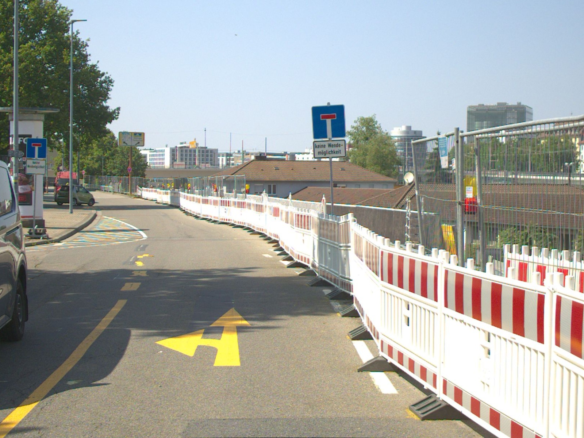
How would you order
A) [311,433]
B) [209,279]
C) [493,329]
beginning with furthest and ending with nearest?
[209,279]
[311,433]
[493,329]

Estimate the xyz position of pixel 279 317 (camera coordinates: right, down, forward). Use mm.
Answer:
(-152, 1165, 14891)

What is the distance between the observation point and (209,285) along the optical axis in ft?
63.2

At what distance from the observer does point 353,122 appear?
883 inches

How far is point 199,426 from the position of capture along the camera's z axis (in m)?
8.26

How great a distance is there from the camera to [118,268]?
23.7m

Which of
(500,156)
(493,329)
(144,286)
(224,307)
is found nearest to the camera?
(493,329)

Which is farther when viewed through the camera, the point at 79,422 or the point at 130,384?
the point at 130,384

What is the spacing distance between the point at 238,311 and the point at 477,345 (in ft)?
26.3

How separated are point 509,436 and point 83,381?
171 inches

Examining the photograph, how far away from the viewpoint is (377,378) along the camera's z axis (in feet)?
33.5

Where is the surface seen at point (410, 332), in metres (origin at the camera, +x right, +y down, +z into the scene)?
(0.92, 0.87, 9.72)

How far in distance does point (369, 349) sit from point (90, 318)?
14.6 feet

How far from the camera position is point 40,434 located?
8003mm

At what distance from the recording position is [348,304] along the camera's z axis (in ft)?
53.7

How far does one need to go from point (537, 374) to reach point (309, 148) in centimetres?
1600

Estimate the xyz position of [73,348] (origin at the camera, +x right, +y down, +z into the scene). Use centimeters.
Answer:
(-218, 128, 1243)

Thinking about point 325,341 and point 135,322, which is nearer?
point 325,341

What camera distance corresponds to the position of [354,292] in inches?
637

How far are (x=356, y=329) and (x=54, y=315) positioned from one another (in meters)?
4.06

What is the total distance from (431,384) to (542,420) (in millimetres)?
2410

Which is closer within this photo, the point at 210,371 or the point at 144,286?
the point at 210,371

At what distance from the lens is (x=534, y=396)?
6.66 meters
